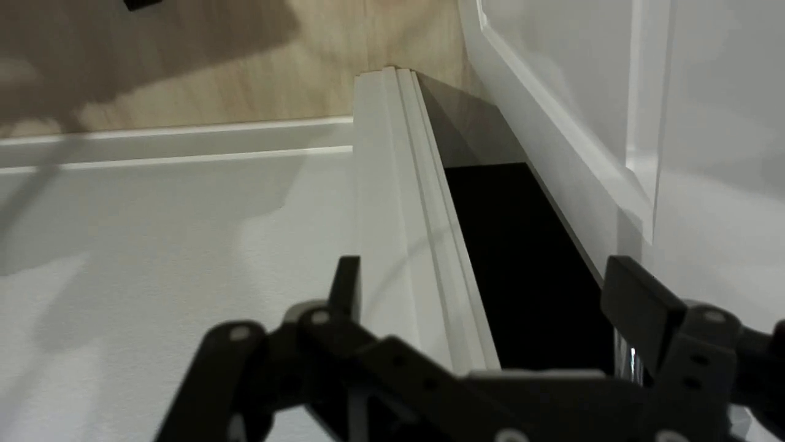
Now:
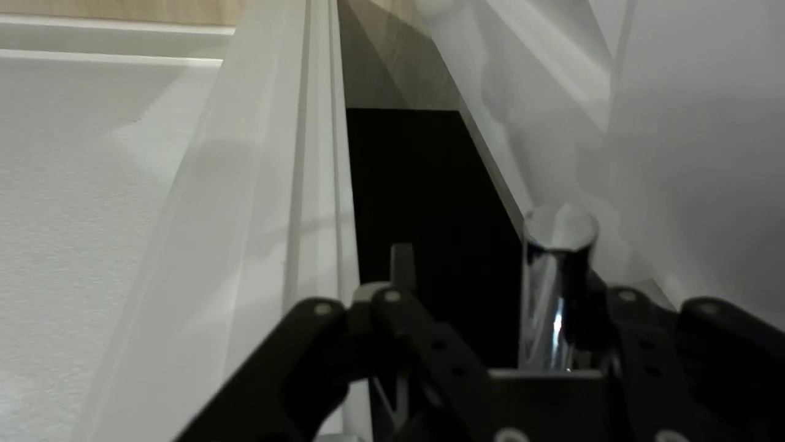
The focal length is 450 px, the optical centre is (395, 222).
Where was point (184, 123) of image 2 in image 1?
[316, 205]
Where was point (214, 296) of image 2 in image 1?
hidden
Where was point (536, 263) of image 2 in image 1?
moved
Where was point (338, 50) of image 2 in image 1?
[435, 144]
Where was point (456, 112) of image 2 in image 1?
[523, 163]
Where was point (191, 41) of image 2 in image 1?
[305, 132]
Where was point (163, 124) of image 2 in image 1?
[301, 208]
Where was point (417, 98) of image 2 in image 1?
[488, 155]
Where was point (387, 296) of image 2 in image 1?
on the gripper
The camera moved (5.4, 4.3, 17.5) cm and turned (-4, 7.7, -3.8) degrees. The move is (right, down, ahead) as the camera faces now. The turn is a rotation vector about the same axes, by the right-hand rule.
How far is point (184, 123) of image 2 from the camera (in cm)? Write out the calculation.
In image 1: (316, 205)
Lens distortion: small
Corrected for the turn = (316, 205) rotated by (4, -7.7, 3.8) degrees = (254, 165)
Parallax in x = 254 − 184 = 70 px
Pixels from centre = 254 − 395 = -141 px
Depth = (focal length × move right − pixels from centre × move ahead) / parallax = (450 × 5.4 − (-141) × 17.5) / 70 = (2430 − (-2467.5)) / 70 = 4897.5 / 70 = 70.0 cm
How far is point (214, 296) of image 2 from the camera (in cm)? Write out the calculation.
In image 1: hidden, so can't triangulate
Depth by eye ≈ 27.6 cm
